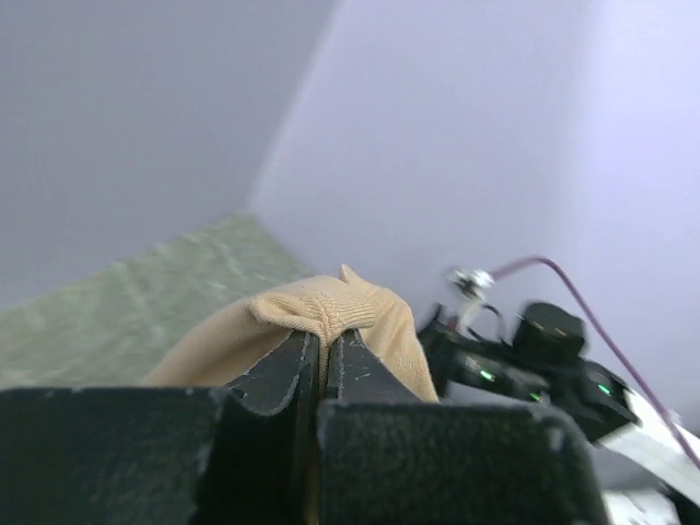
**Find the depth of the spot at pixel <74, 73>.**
45.5 centimetres

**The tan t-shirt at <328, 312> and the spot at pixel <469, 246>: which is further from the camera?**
The spot at pixel <469, 246>

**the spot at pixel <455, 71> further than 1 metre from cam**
No

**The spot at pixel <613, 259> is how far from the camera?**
71.0 centimetres

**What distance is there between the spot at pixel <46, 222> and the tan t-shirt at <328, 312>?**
59.3 centimetres

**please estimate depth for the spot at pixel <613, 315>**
74.2 centimetres

